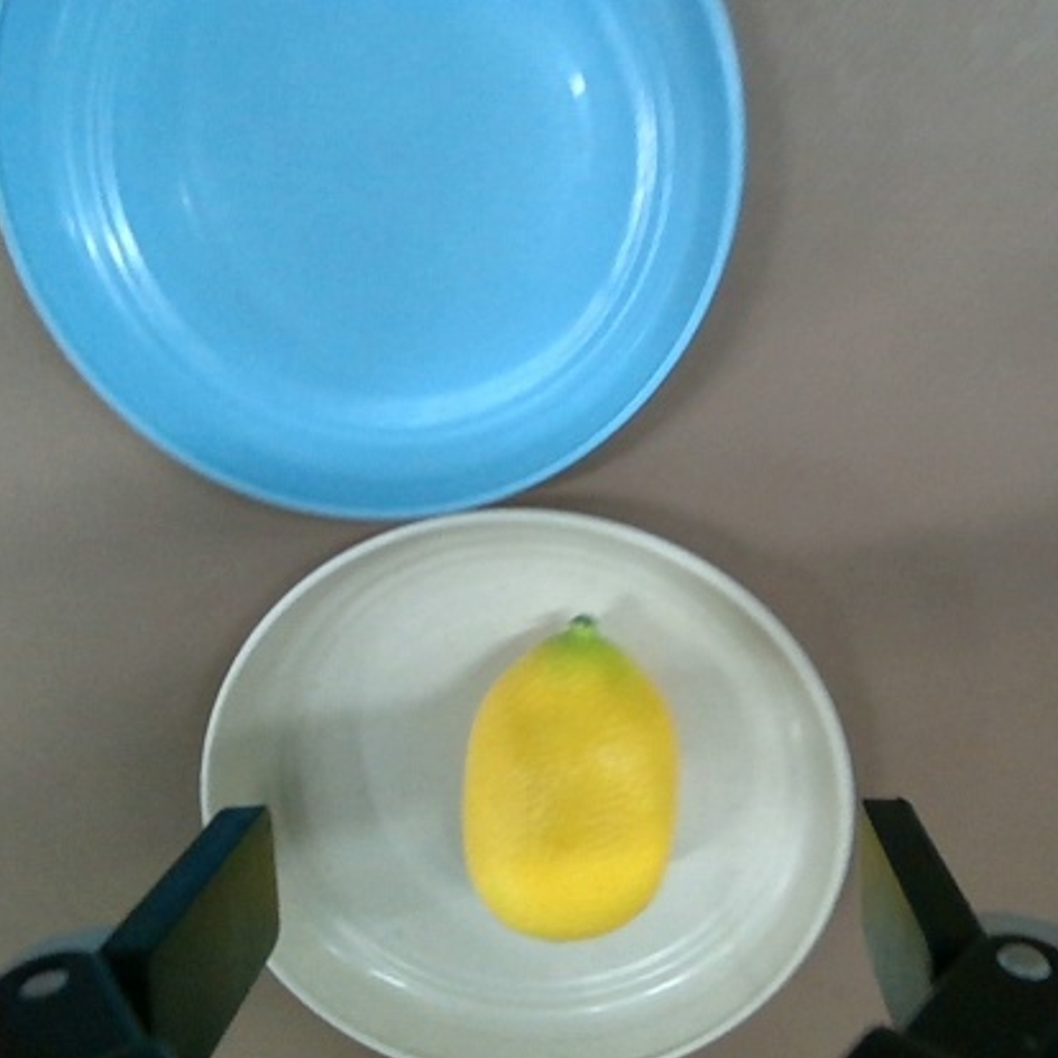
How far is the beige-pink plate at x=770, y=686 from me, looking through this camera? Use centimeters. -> Roughly 29.0 cm.
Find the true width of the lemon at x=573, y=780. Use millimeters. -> My estimate is 57 mm.
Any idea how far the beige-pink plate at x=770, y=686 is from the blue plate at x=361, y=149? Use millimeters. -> 190 mm or so.
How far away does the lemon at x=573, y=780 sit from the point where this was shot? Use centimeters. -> The lemon at x=573, y=780 sits about 25.3 cm away.
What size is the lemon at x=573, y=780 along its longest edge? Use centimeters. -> Somewhere around 8.1 cm.
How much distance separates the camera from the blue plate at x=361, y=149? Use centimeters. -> Somewhere near 26.6 cm.
